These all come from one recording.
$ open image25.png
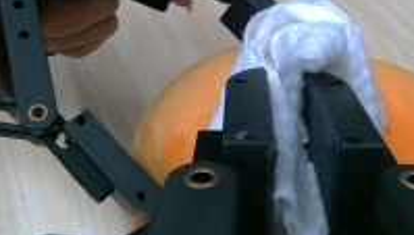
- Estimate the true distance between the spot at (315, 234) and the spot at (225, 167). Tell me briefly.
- About 2.2 centimetres, straight-line.
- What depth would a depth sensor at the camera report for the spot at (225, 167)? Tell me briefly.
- Roughly 7.1 centimetres.
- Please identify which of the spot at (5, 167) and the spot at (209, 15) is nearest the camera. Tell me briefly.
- That would be the spot at (5, 167).
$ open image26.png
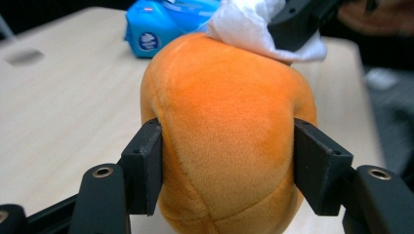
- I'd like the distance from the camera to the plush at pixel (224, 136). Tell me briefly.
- 7.4 centimetres from the camera.
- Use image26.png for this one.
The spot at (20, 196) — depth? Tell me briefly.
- 18.1 centimetres from the camera.
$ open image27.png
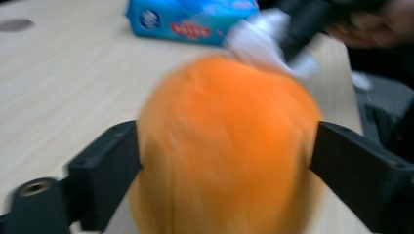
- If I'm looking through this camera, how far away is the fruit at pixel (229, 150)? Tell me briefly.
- Depth: 8.8 centimetres.
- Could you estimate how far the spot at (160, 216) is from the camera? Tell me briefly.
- Looks like 9.3 centimetres.
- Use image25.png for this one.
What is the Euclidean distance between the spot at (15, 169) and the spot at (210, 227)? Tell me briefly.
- Best guess: 22.3 centimetres.
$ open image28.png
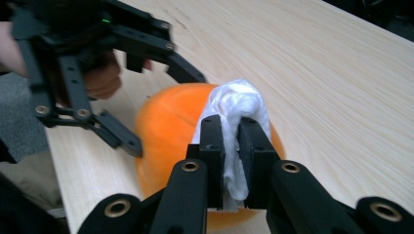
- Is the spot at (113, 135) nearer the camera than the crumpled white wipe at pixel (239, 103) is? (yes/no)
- No
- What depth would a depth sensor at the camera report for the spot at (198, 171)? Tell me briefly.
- It's 6.5 centimetres away.
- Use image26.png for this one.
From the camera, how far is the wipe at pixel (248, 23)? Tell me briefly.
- About 9.6 centimetres.
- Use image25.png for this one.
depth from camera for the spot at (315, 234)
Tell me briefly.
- The camera is 8.0 centimetres from the spot at (315, 234).
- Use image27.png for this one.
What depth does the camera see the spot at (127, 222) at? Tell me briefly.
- Looks like 15.3 centimetres.
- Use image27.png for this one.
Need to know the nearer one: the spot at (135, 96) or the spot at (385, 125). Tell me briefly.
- That would be the spot at (135, 96).
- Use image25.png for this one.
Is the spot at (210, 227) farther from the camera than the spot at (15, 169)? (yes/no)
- No
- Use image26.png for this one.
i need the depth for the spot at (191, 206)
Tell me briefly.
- Its depth is about 7.6 centimetres.
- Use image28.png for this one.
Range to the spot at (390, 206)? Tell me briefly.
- Its depth is about 5.4 centimetres.
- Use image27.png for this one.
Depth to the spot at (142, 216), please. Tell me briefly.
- About 9.8 centimetres.
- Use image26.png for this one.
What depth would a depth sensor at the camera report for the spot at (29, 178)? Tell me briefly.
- 19.3 centimetres, roughly.
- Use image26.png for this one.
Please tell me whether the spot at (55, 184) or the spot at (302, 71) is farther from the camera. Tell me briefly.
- It would be the spot at (302, 71).
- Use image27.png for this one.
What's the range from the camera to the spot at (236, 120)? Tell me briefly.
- The spot at (236, 120) sits about 10.6 centimetres away.
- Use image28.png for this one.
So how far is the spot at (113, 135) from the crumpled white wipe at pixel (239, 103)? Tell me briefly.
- Best guess: 9.0 centimetres.
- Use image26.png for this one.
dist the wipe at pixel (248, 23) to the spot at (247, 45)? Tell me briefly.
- My estimate is 1.0 centimetres.
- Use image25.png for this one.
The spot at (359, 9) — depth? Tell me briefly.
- Depth: 31.0 centimetres.
